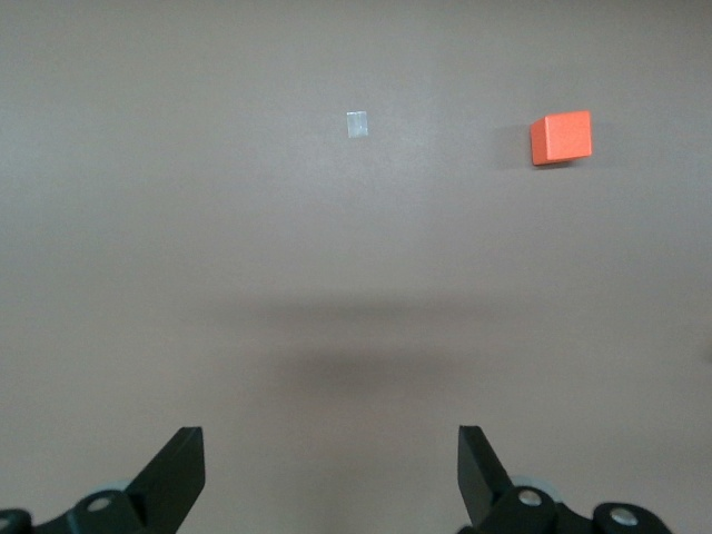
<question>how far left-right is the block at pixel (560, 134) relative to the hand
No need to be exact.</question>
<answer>Right by 0.23 m</answer>
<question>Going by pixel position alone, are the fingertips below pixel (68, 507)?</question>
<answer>No</answer>
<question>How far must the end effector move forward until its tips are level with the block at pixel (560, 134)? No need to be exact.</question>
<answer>~0.33 m</answer>
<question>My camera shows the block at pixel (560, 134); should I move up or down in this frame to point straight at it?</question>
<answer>Up</answer>
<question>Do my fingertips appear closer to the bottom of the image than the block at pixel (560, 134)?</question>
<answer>Yes</answer>
